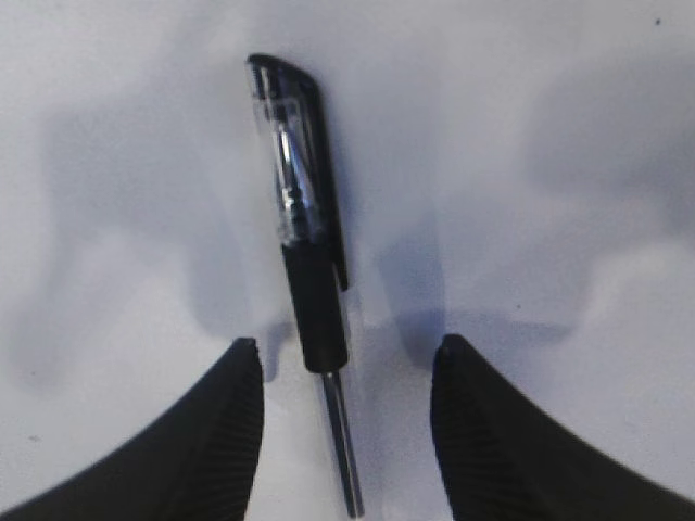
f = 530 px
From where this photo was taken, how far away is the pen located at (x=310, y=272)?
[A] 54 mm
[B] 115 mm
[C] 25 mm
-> [B]
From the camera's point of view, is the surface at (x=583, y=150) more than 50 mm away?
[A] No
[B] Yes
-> [B]
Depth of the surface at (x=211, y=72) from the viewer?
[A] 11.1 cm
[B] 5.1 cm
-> [A]
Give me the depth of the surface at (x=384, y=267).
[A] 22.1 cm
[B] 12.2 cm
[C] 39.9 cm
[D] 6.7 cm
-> [B]
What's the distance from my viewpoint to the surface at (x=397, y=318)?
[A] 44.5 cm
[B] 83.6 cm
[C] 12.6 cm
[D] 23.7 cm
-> [C]
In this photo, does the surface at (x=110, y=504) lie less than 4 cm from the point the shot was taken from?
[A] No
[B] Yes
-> [A]
